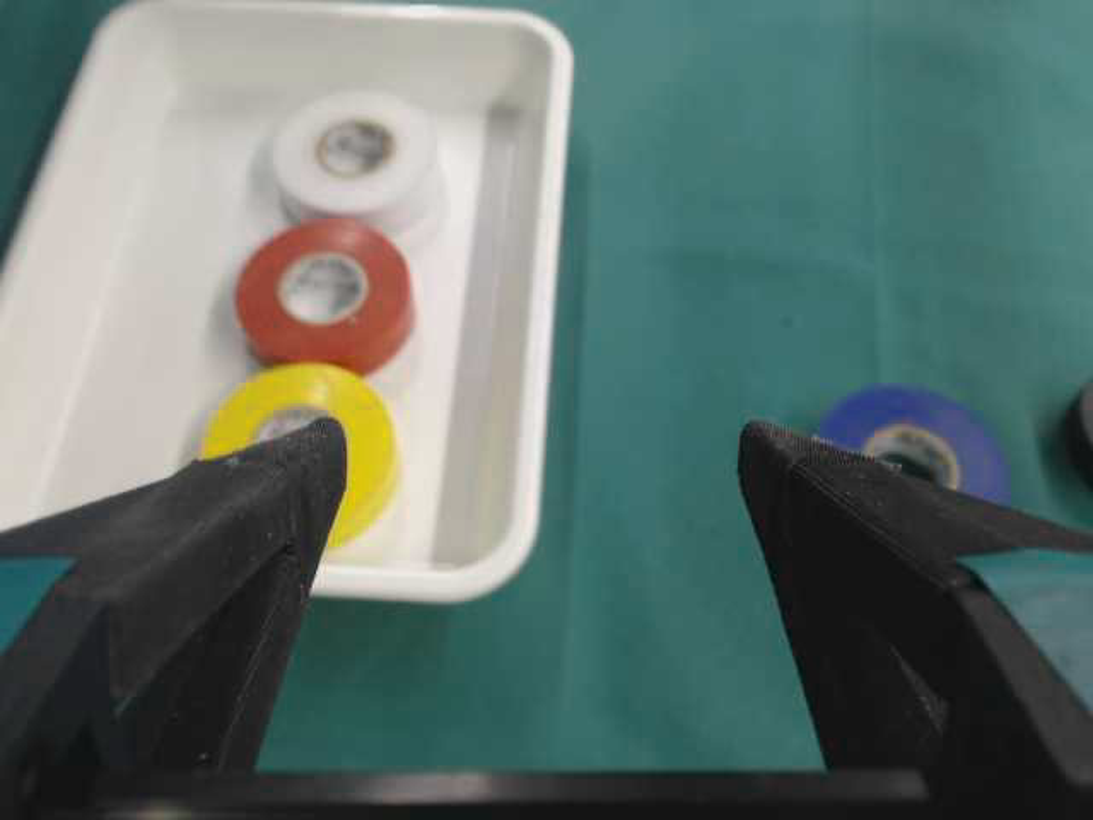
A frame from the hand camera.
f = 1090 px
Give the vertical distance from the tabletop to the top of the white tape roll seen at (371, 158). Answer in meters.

0.019

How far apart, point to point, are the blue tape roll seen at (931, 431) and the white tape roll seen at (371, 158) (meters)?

0.272

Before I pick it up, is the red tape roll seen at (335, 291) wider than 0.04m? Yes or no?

yes

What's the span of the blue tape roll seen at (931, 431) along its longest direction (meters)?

0.066

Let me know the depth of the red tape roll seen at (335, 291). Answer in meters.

0.475

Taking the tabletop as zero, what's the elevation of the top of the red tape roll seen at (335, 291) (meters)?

0.022

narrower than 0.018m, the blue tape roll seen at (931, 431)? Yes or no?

no

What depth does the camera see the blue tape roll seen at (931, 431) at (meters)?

0.430

